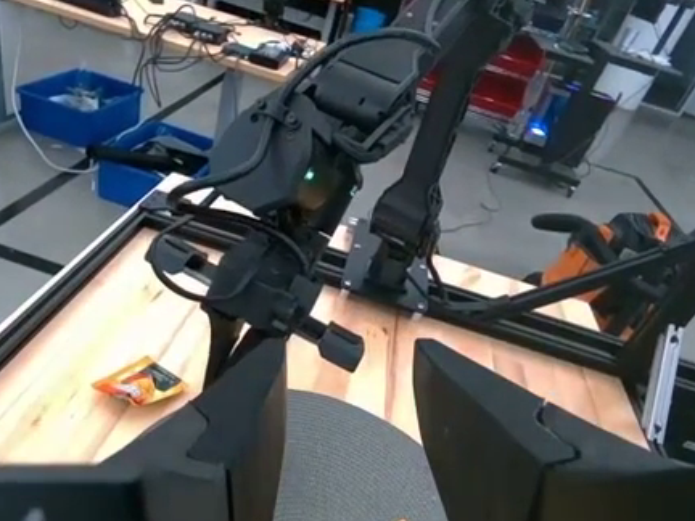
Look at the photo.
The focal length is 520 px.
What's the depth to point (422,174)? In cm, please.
~65.6 centimetres
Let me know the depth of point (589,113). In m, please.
~3.683 metres
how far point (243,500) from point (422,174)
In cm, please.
~61.5 centimetres
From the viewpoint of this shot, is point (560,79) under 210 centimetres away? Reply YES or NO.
NO
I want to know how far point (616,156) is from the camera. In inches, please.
~187.6 inches
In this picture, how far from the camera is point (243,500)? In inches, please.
~2.6 inches
